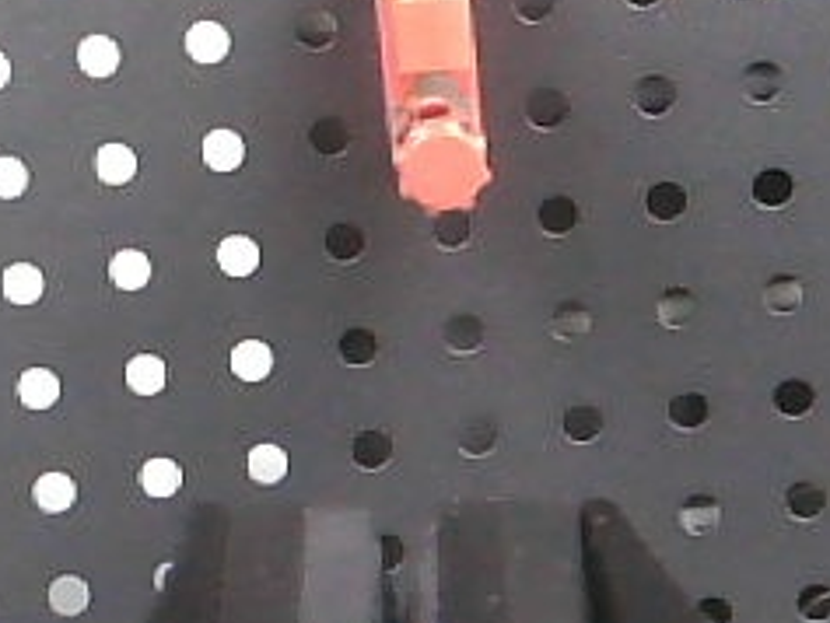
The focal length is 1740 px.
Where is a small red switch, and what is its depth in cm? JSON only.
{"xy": [429, 75], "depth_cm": 23.5}
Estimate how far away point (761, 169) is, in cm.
26.2
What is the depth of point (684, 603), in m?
0.099
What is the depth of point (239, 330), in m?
0.263
